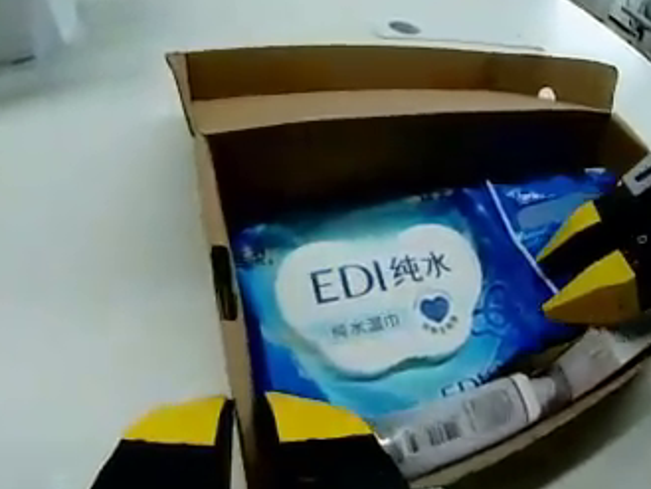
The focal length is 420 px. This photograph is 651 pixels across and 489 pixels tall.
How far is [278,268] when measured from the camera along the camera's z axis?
0.21 m

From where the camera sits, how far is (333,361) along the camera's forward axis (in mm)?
186

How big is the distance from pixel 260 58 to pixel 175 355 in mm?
229

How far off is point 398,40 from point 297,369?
16.90 inches

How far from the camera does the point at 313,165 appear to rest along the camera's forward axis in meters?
0.20

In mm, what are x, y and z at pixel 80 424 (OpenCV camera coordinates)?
(-117, 93, 168)

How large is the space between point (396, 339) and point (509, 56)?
1.005 feet

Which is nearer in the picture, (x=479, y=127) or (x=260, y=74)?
(x=479, y=127)

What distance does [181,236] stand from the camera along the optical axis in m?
0.25

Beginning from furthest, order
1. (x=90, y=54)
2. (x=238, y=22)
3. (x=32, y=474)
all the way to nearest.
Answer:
(x=238, y=22)
(x=90, y=54)
(x=32, y=474)

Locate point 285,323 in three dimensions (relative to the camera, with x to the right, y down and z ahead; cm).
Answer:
(-1.8, 3.7, 19.2)

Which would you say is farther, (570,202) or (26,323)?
(570,202)

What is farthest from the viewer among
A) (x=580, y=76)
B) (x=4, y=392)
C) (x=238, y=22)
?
(x=238, y=22)

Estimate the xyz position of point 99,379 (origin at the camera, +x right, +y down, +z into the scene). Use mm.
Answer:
(-113, 72, 185)

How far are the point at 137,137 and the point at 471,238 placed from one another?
0.840 feet

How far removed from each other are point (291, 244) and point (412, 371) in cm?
8.8

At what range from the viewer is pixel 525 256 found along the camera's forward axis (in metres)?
0.20

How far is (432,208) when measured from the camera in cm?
23.3

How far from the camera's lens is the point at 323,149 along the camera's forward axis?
19.7 cm

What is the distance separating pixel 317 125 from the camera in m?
0.19

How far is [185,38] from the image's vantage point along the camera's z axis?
41.6 cm

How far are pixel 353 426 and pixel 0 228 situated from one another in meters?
0.27

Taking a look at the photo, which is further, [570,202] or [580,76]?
[580,76]
